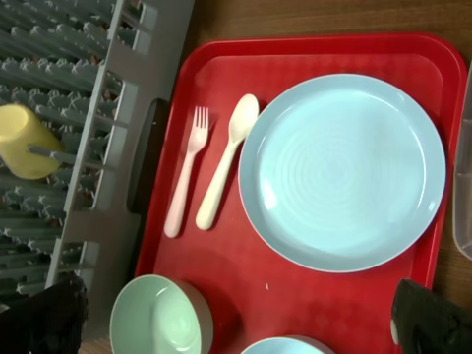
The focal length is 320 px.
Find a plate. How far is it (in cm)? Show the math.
Location: (342, 167)
Opposite edges: (239, 173), (444, 173)
Span in the image = 444 - 239 = 205 px
Real span ~ 18.4 cm
Distance = focal length * real span / span in the image = 320 * 18.4 / 205 = 28.7 cm
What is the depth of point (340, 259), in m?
0.286
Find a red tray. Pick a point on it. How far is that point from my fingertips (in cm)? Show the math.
Where the fingertips would meet: at (239, 293), depth ~ 9.5 cm
Red tray: at (272, 299), depth ~ 31.9 cm
Forward = object depth - fingertip depth = 31.9 - 9.5 = 22.4 cm
Right of the fingertips ~ 3.3 cm
Down from the fingertips ~ 8.9 cm
Straight-line distance = sqrt(forward**2 + right**2 + down**2) = sqrt(22.4**2 + 3.3**2 + 8.9**2) = 24.3 cm
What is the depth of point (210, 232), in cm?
36.0
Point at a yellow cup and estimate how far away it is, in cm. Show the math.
Location: (14, 129)
Opposite edges: (2, 157), (43, 125)
Span in the image = sqrt((43 - 2)**2 + (157 - 125)**2) = 52 px
Real span ~ 6.4 cm
Distance = focal length * real span / span in the image = 320 * 6.4 / 52 = 39.4 cm
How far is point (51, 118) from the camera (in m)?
0.468
